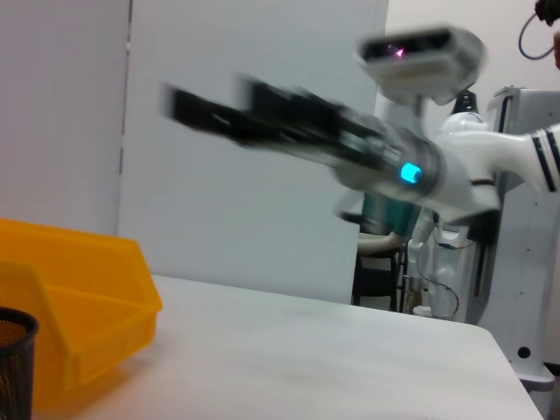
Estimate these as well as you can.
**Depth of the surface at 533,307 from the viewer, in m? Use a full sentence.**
The surface at 533,307 is at a depth of 1.93 m.

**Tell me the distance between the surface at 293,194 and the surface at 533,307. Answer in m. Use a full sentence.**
The estimated distance from the surface at 533,307 to the surface at 293,194 is 1.46 m.

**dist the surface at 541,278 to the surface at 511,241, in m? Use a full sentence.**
In the real scene, the surface at 541,278 and the surface at 511,241 are separated by 0.17 m, point to point.

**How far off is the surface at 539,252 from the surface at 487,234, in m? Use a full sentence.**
Measured point to point, the surface at 487,234 and the surface at 539,252 are 0.18 m apart.

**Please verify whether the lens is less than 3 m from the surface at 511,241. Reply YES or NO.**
YES

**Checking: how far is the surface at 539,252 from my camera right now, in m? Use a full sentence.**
The depth at the surface at 539,252 is 1.90 m.

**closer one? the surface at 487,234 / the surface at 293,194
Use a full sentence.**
Measured from the camera, the closer of the surface at 487,234 and the surface at 293,194 is the surface at 293,194.

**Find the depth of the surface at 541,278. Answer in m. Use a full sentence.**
Along the camera's viewing axis, the surface at 541,278 is 1.91 m out.

